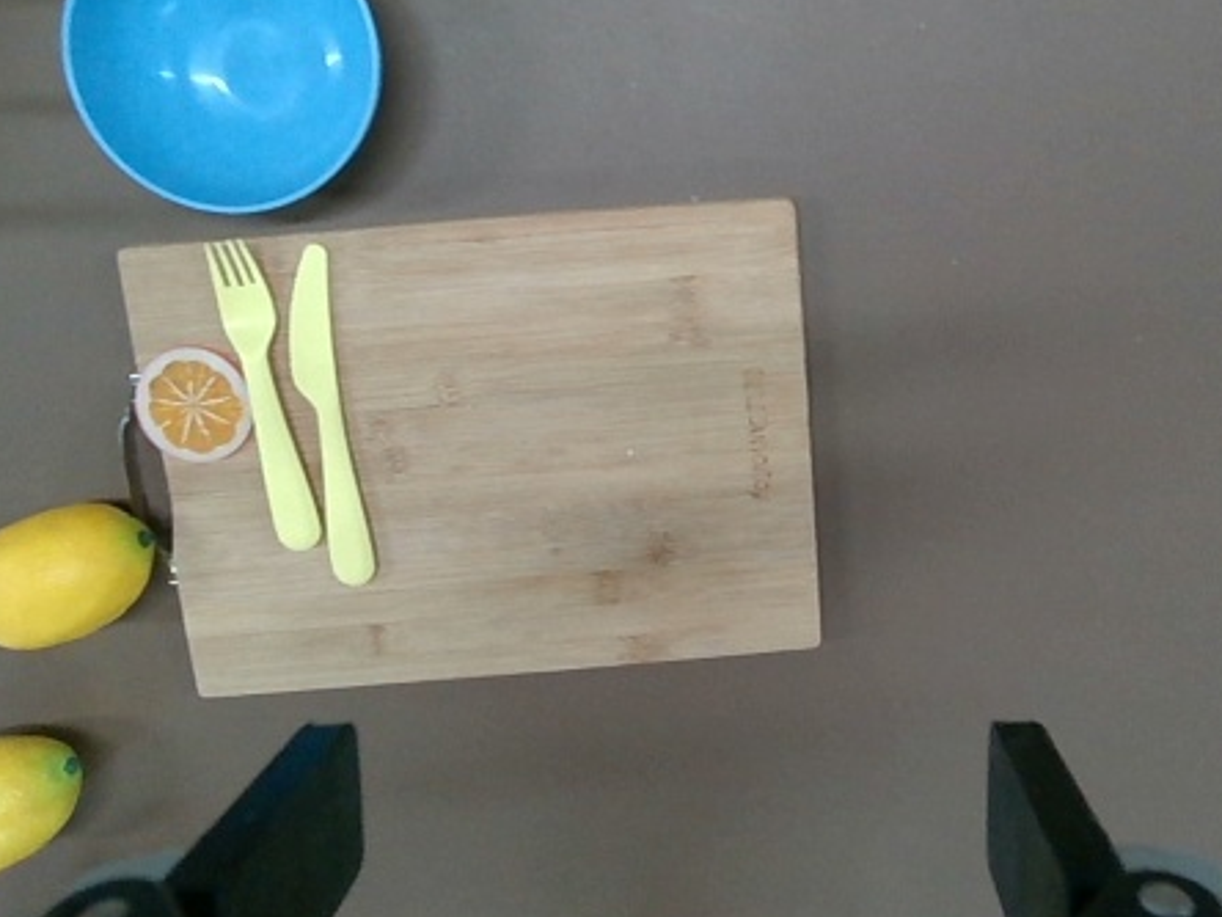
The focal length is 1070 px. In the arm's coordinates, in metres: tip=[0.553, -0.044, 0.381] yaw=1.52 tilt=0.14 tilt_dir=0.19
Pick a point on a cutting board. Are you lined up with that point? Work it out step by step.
Cutting board: at (579, 386)
Spot straight below the gripper: (696, 301)
Offset right in the picture ≈ -0.060 m
Offset up in the picture ≈ -0.041 m
Picture right, in the arm's axes = (cos(yaw), sin(yaw)) = (cos(1.52), sin(1.52)) = (0.051, 0.999)
Picture up, in the arm's axes = (-sin(yaw), cos(yaw)) = (-0.999, 0.051)
Move = offset right · picture right + offset up · picture up = -0.060 · (0.051, 0.999) + (-0.041) · (-0.999, 0.051) = (0.038, -0.062) m
New position = tip + move = (0.553, -0.044) + (0.038, -0.062) = (0.591, -0.106) m
Length of the move = √(0.038² + (-0.062)²) = 0.073 m
Lined up (within 0.02 m)? 0.073 ≥ 0.02, so no
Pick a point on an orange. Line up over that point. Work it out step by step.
Orange: at (194, 411)
Spot straight below the gripper: (696, 301)
Offset right in the picture ≈ -0.251 m
Offset up in the picture ≈ -0.046 m
Picture right, in the arm's axes = (cos(yaw), sin(yaw)) = (cos(1.52), sin(1.52)) = (0.051, 0.999)
Picture up, in the arm's axes = (-sin(yaw), cos(yaw)) = (-0.999, 0.051)
Move = offset right · picture right + offset up · picture up = -0.251 · (0.051, 0.999) + (-0.046) · (-0.999, 0.051) = (0.033, -0.253) m
New position = tip + move = (0.553, -0.044) + (0.033, -0.253) = (0.586, -0.297) m
Length of the move = √(0.033² + (-0.253)²) = 0.255 m
Lined up to begin with (within 0.02 m)? 0.255 ≥ 0.02, so no
